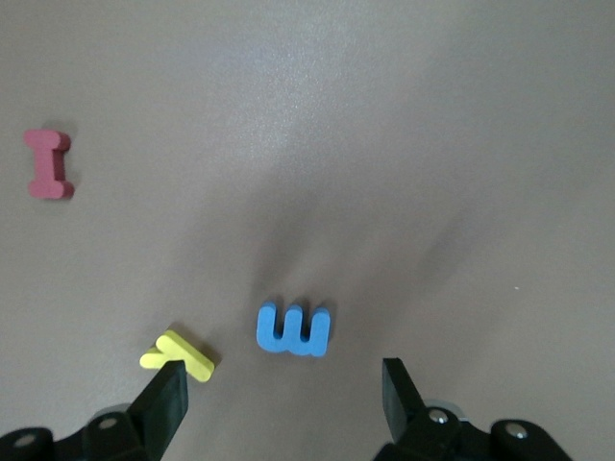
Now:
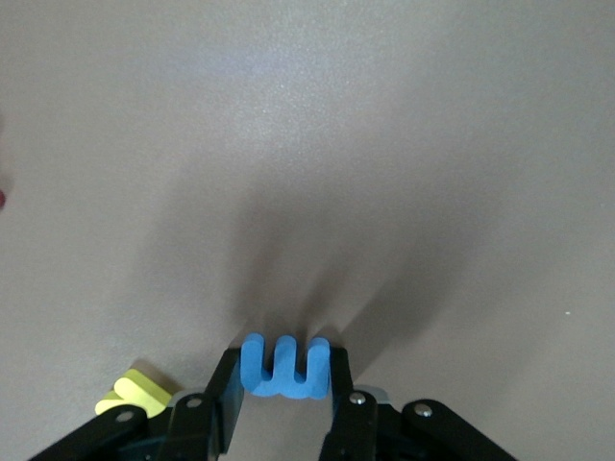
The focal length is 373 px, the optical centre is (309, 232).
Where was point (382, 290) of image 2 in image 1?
[372, 268]
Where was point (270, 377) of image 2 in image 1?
[280, 337]
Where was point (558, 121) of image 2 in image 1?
[508, 138]
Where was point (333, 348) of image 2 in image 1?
[332, 316]
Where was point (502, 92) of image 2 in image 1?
[465, 115]
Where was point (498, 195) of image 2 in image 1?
[462, 194]
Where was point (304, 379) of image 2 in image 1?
[307, 340]
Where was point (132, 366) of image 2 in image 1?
[169, 327]
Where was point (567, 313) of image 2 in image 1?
[516, 288]
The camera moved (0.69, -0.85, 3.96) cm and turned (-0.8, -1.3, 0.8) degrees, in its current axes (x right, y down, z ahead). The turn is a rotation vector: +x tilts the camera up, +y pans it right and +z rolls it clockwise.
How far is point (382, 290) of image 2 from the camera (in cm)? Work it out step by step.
In image 1: (372, 268)
Lens distortion: small
Without the rotation = (372, 268) rotated by (0.8, 1.3, -0.8) degrees = (381, 262)
Disparity in y = 262 - 290 = -28 px
Pixels from centre = 262 - 232 = 30 px
Depth = (focal length * move down - pixels from centre * move ahead) / disparity = (373 * (-0.85) - 30 * 3.96) / (-28) = (-317.05 - 118.8) / (-28) = -435.85 / (-28) = 15.6 cm
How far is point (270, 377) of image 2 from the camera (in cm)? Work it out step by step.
In image 1: (280, 337)
Lens distortion: small
Without the rotation = (280, 337) rotated by (0.8, 1.3, -0.8) degrees = (290, 332)
Disparity in y = 332 - 377 = -45 px
Pixels from centre = 332 - 232 = 100 px
Depth = (focal length * move down - pixels from centre * move ahead) / disparity = (373 * (-0.85) - 100 * 3.96) / (-45) = (-317.05 - 396) / (-45) = -713.05 / (-45) = 15.8 cm
